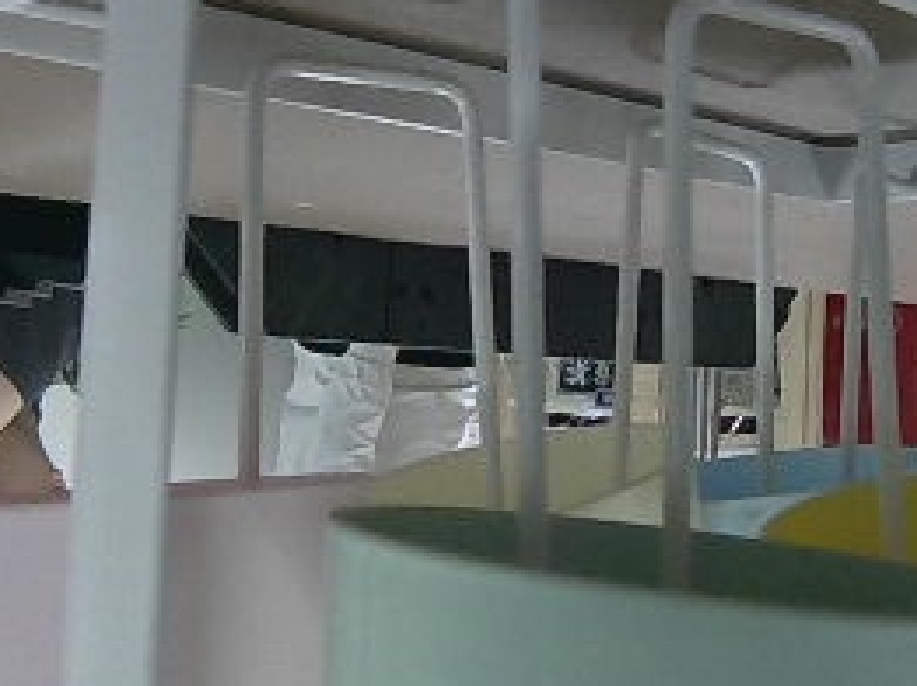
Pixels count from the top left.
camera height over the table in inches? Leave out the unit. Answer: 2.4
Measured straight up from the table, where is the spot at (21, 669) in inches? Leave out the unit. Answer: 3.9
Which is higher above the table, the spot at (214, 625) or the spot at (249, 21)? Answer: spot at (214, 625)
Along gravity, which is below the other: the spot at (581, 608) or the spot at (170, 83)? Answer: spot at (170, 83)
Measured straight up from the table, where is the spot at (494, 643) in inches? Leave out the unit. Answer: 3.3
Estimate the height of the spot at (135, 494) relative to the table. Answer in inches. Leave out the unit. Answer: 3.0
